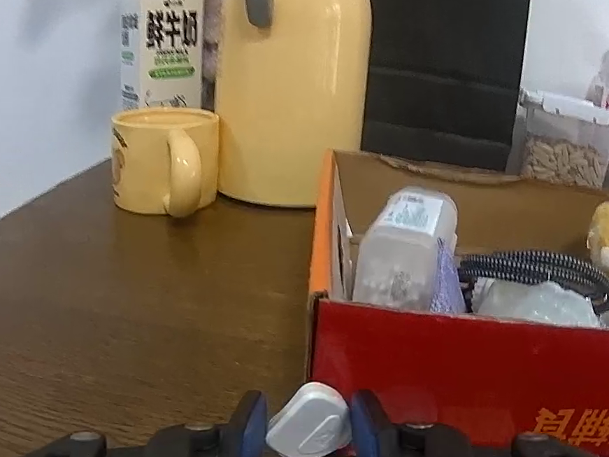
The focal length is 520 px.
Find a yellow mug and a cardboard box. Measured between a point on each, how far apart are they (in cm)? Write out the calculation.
Yellow mug: at (164, 148), depth: about 38.9 cm
Cardboard box: at (164, 0), depth: about 46.4 cm
Difference in the image plane: about 18.3 cm
Depth difference = 46.4 - 38.9 = 7.5 cm
Straight-line distance = sqrt(difference in the image plane^2 + depth difference^2) = sqrt(18.3^2 + 7.5^2) = 19.8 cm
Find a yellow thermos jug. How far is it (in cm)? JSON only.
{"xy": [296, 25], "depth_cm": 39.1}
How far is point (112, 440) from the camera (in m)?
0.194
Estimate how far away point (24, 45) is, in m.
0.670
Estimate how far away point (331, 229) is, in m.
0.232
